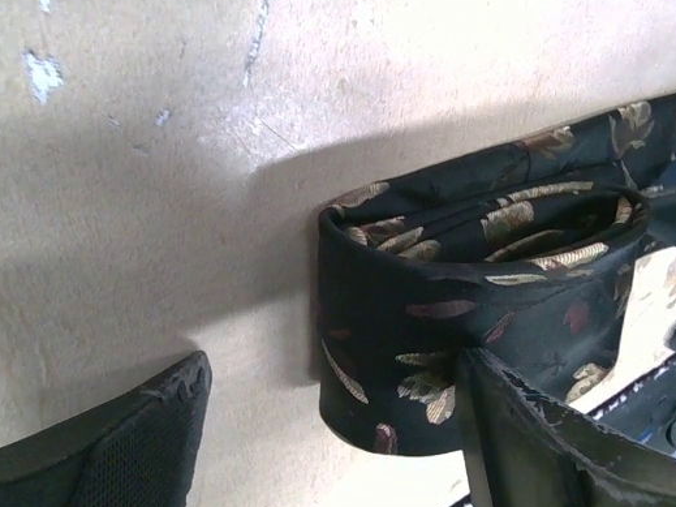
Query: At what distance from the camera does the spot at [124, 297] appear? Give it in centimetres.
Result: 13.2 centimetres or so.
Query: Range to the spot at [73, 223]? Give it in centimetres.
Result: 11.9 centimetres.
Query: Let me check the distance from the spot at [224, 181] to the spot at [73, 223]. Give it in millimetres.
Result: Around 33 millimetres.
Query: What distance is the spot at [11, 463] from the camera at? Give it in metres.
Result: Estimated at 0.079 metres.
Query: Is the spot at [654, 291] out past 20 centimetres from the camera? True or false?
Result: True.
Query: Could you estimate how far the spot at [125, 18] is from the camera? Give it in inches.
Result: Around 4.3 inches.
